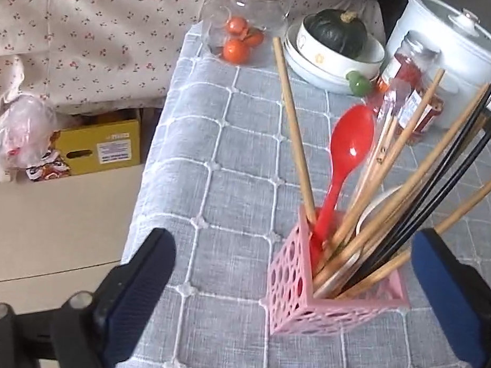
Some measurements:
Q: open gripper how much for the squash at (x=339, y=31)? Roughly is fine.
A: Probably around 4 in.
Q: Need depth of the squash at (x=339, y=31) from the camera. Roughly is fine.
A: I'd say 19 in.
Q: So how far away from us is the red plastic spoon at (x=351, y=138) in this picture? Roughly is fine.
A: Depth: 8 in.
Q: Estimate the distance between the camera and the pink perforated basket at (x=295, y=312). Roughly is fine.
A: It's 8 in away.
